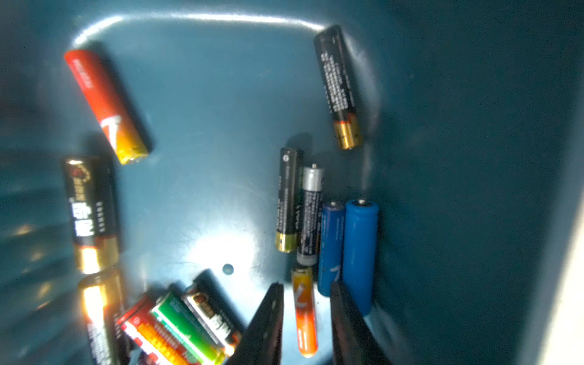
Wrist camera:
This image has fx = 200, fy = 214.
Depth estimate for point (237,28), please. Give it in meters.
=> Roughly 0.082 meters.
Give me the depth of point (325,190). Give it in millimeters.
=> Roughly 95 millimeters.
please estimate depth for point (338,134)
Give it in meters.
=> Roughly 0.088 meters.
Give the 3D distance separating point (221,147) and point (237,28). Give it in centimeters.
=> Roughly 4.5 centimeters.
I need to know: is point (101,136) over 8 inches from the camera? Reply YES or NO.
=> NO.
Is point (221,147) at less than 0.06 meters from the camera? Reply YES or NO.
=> NO.
